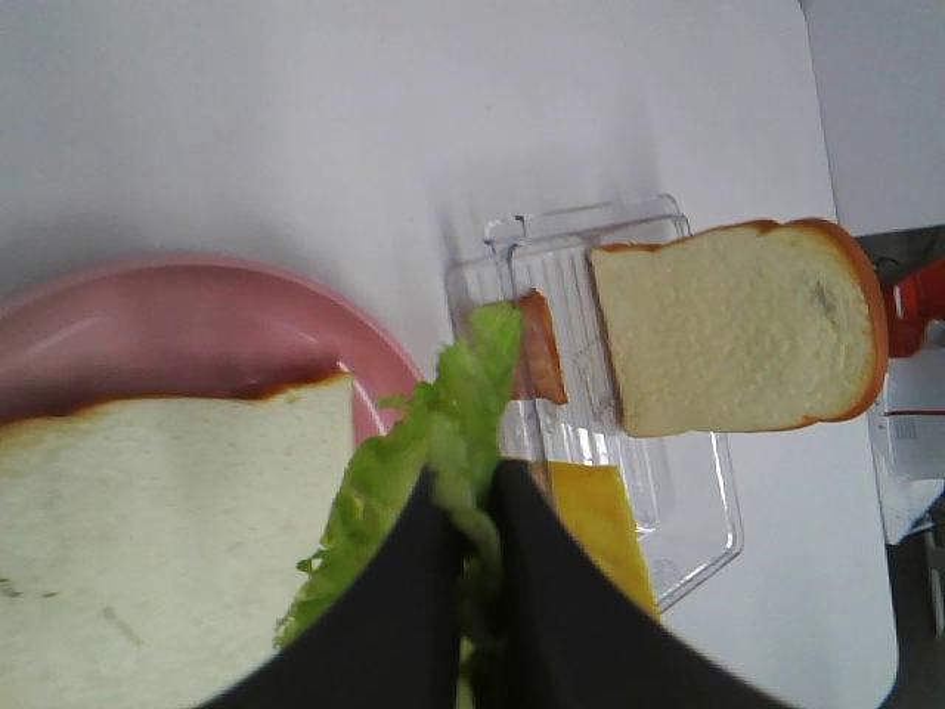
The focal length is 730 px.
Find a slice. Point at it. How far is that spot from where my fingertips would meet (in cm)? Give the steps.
Where the fingertips would meet: pixel (469, 513), depth ≈ 12.1 cm
Slice: pixel (746, 325), depth ≈ 34.7 cm
Ahead = object depth - fingertip depth = 34.7 - 12.1 = 22.6 cm
Right of the fingertips ≈ 13.1 cm
Down from the fingertips ≈ -3.0 cm
Total distance = √(ahead² + right² + down²) = √(22.6² + 13.1² + (-3.0)²) = 26.3 cm
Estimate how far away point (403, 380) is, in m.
0.29
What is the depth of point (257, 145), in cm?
28.8
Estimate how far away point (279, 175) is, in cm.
29.3
